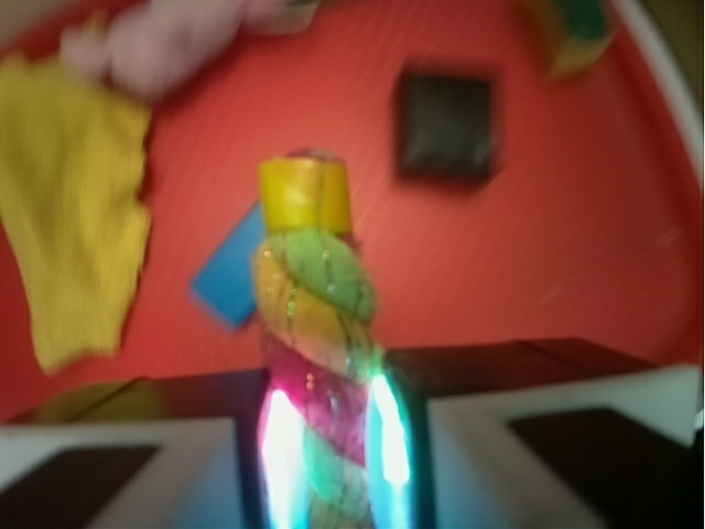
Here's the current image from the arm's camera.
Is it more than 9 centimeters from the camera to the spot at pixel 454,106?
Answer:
yep
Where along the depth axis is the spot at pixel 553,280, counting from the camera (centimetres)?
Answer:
~16.9 centimeters
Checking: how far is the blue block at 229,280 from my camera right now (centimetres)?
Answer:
~16.2 centimeters
